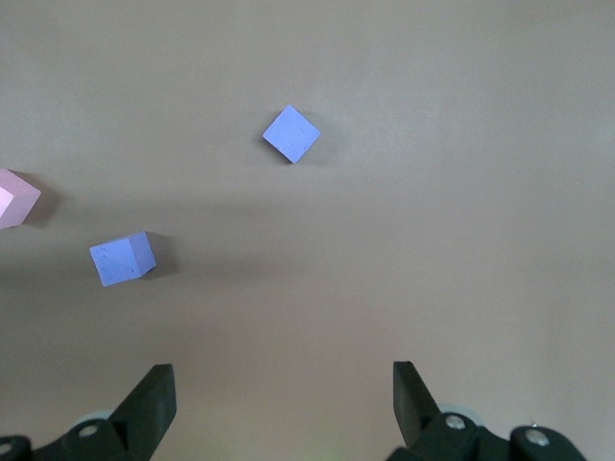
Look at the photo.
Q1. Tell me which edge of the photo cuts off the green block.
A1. The left edge, but that block is pink, not green.

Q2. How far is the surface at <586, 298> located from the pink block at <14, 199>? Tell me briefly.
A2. Somewhere around 93.3 centimeters.

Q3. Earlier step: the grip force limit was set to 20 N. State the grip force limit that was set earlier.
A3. 20 N

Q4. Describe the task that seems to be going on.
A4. The robot seems to be getting ready to pick up or sort small blocks on a plain surface.

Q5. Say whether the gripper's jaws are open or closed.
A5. The gripper's jaws are open.

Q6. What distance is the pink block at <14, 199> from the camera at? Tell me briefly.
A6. About 51.9 centimeters from the camera.

